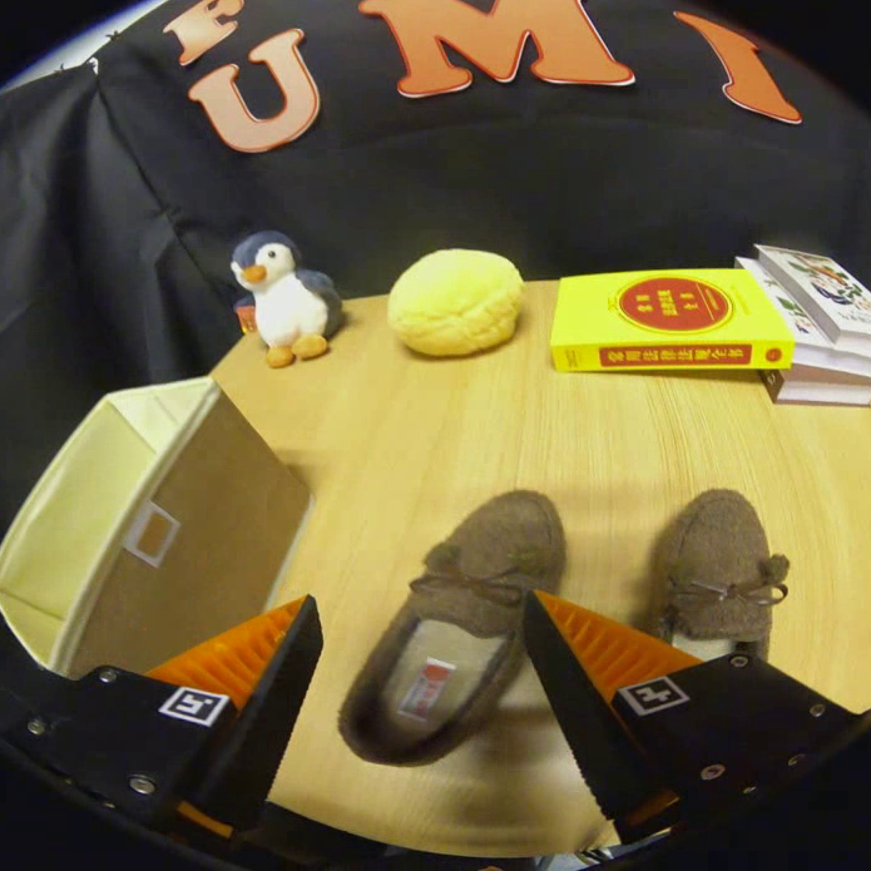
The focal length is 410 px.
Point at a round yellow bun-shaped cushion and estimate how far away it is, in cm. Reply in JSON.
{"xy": [455, 302], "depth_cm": 43.0}
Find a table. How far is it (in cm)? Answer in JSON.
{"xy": [483, 432], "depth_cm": 39.6}
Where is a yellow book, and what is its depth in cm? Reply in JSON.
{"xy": [669, 320], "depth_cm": 35.2}
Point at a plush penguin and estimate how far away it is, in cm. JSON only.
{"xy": [283, 297], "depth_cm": 54.4}
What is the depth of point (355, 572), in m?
0.328
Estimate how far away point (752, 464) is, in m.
0.272
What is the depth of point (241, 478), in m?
0.303
